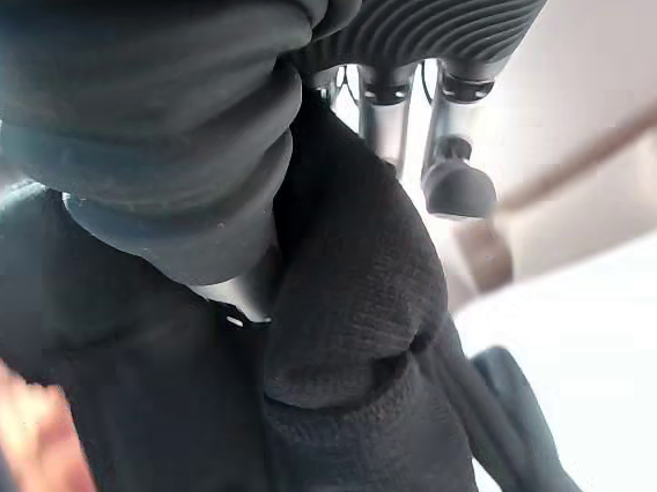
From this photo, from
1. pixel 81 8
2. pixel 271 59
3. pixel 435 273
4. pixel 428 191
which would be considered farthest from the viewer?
pixel 428 191

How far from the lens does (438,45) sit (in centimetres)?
9.8

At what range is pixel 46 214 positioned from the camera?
99mm

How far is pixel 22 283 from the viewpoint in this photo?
0.100 m

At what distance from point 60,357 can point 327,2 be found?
11.4 cm

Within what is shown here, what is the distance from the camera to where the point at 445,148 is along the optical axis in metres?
0.146

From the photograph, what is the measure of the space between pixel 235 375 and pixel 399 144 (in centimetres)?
10.0

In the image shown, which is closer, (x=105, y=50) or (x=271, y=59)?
(x=105, y=50)

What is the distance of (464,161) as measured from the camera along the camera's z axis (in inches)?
5.81

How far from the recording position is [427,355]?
9.4cm

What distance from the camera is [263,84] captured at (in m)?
0.067

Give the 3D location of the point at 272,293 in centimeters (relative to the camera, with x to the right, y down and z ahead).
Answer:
(-1.4, 1.2, 8.9)

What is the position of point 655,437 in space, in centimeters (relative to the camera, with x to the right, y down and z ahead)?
(39.0, 22.9, 42.1)

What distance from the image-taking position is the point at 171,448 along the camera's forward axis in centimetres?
10.4

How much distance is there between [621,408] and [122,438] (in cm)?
63.7

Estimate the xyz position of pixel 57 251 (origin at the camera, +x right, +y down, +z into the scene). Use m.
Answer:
(-0.075, 0.002, 0.099)

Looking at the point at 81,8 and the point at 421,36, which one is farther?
the point at 421,36

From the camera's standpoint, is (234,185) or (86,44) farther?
(234,185)

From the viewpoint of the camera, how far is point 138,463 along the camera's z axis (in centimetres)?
10.2

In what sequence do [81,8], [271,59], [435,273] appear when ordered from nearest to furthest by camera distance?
[81,8] → [271,59] → [435,273]

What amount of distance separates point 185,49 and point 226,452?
10.7cm

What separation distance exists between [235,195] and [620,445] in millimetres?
592

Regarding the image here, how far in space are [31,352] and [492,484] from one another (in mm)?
157
